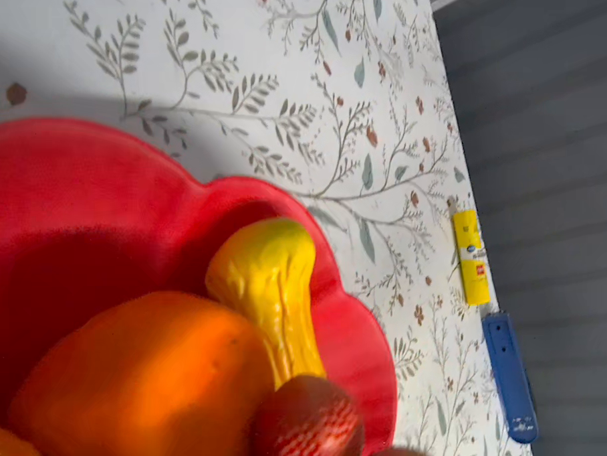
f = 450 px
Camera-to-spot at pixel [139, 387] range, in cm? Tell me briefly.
Roughly 14.3 cm from the viewpoint.
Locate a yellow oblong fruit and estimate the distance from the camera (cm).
[270, 288], 19.1 cm
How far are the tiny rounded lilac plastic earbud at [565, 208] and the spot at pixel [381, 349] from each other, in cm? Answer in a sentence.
No tiny rounded lilac plastic earbud in view, so I can't say.
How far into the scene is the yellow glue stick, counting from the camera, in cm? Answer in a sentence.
I'd estimate 46.0 cm.
